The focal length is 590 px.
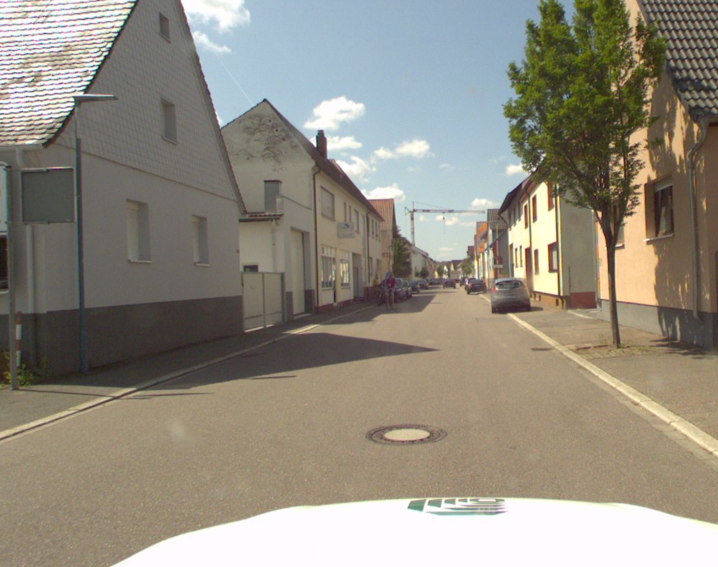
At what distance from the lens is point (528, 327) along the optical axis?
1727 centimetres

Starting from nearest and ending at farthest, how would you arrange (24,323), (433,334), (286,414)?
(286,414) → (24,323) → (433,334)

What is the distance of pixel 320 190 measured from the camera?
30064mm

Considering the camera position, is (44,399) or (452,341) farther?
(452,341)

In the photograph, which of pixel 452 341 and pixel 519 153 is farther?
pixel 452 341

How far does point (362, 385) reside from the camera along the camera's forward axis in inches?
339

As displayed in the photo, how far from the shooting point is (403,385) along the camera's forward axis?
335 inches

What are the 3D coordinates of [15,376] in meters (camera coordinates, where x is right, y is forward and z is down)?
(-5.22, 10.23, 1.41)

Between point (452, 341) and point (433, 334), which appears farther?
point (433, 334)

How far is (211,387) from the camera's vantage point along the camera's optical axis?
957 cm

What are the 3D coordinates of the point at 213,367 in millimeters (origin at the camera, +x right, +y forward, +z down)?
(-2647, 11976, 1583)

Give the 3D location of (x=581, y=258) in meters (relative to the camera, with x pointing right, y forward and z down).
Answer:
(9.12, 22.99, -1.00)

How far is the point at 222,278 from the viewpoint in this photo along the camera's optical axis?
58.3ft

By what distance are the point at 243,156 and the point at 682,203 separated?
21.9 meters

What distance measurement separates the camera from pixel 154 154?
1429 centimetres

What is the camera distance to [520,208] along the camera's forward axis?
131 ft

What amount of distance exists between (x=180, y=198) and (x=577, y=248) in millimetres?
15208

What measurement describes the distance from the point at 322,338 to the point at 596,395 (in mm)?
10176

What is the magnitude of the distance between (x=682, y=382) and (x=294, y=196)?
22891 mm

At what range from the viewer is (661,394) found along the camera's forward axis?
6845mm

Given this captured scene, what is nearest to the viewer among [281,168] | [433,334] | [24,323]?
[24,323]

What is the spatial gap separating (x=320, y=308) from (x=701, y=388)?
2320 cm

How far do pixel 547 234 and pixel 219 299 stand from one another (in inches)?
631
